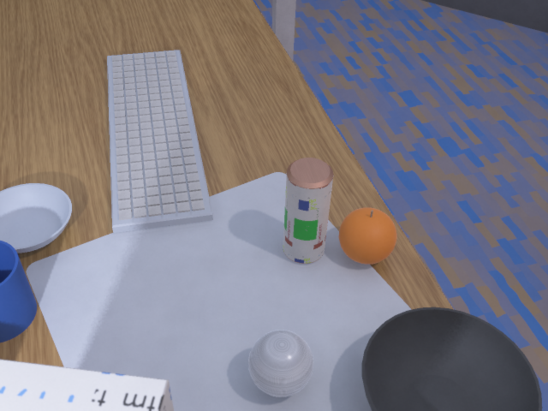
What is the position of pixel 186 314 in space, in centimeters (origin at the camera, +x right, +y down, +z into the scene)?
(-10.1, 12.6, 71.2)

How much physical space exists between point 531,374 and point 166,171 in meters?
0.527

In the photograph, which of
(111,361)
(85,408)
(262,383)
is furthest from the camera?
(111,361)

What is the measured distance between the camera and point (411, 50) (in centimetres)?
279.6

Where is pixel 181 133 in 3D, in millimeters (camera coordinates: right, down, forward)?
(-141, -110, 936)

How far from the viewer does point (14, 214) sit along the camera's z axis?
32.04 inches

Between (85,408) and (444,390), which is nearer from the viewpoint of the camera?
(85,408)

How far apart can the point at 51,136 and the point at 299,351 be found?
21.98 inches

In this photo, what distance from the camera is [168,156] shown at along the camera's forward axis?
0.897m

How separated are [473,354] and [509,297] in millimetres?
1219

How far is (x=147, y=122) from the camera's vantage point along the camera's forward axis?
955 millimetres

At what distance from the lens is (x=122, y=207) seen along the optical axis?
81.3 cm

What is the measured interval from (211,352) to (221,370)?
0.084 feet

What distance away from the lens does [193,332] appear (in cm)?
69.4

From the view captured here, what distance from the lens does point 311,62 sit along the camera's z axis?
2699mm

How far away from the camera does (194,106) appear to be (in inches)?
39.94

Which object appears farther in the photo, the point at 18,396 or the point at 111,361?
the point at 111,361

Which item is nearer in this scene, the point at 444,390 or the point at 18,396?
the point at 18,396

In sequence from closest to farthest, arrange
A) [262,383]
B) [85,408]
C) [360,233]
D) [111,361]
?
[85,408], [262,383], [111,361], [360,233]

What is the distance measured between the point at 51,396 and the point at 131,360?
37.5 centimetres

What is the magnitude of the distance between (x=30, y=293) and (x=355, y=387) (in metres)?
0.373

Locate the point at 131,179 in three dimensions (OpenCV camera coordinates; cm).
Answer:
(-19.8, -3.6, 85.5)

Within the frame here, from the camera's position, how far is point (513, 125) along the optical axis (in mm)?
2393
